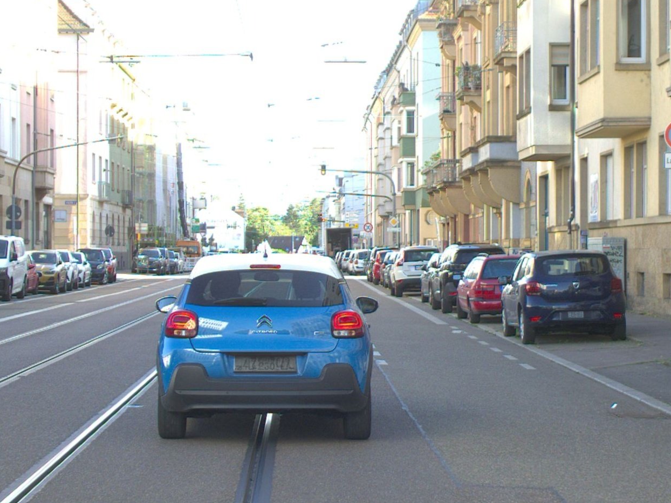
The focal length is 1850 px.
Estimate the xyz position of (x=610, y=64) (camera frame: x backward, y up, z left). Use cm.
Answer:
(-4061, 406, -603)

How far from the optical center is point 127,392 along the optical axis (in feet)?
66.4

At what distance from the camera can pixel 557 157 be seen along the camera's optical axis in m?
50.2

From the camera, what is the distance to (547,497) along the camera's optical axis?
11.9m

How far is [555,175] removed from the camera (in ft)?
188

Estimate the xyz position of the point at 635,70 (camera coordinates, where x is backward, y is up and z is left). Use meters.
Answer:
(-38.95, 3.79, -6.30)

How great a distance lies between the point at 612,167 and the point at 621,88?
7359 millimetres

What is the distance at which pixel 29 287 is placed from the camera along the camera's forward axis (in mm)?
55706

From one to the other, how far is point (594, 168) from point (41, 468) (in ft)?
122

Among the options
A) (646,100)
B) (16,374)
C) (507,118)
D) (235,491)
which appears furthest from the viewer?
(507,118)

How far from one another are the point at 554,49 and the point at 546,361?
79.3 feet

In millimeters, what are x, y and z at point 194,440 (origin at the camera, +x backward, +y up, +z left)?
(-14058, -1431, 1073)

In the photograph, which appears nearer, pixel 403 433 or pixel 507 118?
pixel 403 433

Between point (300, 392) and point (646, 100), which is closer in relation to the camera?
point (300, 392)

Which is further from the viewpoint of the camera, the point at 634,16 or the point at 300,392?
the point at 634,16

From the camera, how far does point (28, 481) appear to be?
12.4 m

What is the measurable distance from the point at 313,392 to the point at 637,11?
88.5 ft

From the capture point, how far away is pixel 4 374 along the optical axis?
22.8 metres

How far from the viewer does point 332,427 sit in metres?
14.4

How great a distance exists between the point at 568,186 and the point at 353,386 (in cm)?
4133

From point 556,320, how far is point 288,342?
53.6 feet

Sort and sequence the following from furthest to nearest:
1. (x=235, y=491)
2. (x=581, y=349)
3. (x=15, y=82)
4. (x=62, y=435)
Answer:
(x=15, y=82) > (x=581, y=349) > (x=62, y=435) > (x=235, y=491)

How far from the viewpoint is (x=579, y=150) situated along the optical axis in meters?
50.1
